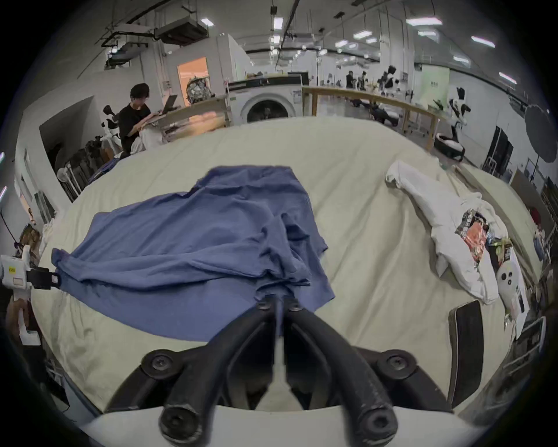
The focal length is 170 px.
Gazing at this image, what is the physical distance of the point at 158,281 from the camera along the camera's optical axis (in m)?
0.183

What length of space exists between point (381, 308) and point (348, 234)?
11.5 cm

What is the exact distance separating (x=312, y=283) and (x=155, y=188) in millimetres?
469

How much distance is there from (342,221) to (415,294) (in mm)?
157

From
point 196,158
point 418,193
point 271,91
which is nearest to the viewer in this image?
point 418,193

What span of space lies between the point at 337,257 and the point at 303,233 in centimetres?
5.7

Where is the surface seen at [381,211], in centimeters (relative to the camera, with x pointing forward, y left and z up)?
(25.5, -18.0, 2.1)

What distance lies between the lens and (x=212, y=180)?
0.310 metres

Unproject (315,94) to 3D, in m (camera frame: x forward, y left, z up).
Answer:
(1.081, -0.301, 1.068)

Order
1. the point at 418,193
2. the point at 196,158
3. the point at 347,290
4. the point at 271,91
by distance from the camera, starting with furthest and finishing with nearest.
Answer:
1. the point at 271,91
2. the point at 196,158
3. the point at 418,193
4. the point at 347,290

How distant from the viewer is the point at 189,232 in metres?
0.256

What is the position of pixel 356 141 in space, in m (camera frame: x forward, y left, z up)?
(0.478, -0.265, 0.278)

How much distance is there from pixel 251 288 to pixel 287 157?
34.1 cm

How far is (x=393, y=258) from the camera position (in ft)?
0.636

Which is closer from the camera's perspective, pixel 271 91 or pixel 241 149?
pixel 241 149

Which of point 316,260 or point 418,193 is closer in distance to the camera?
point 316,260

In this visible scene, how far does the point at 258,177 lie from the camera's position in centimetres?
31.2

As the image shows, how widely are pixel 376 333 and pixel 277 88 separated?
1.456 meters

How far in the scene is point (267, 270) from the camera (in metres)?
0.192

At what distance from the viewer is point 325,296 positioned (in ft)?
0.569

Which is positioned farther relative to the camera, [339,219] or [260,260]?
[339,219]

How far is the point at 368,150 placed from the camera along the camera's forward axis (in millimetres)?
429

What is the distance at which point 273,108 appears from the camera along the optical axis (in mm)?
1155
